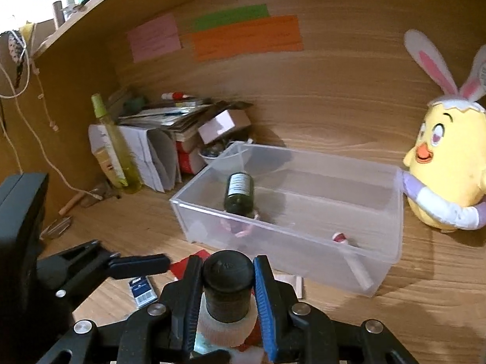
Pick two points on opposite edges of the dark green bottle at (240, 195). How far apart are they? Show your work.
True span ~ 3.9 cm
Edge pixels: (225, 195), (253, 195)
Span in the image = 253 - 225 = 28 px
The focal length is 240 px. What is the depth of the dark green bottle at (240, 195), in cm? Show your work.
Depth = focal length * true span / span in the image = 240 * 3.9 / 28 = 33.4 cm
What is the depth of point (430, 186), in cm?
21.0
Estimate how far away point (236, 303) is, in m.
0.110
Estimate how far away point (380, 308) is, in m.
0.199
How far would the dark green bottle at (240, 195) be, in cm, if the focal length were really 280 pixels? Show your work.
Depth = focal length * true span / span in the image = 280 * 3.9 / 28 = 39.0 cm
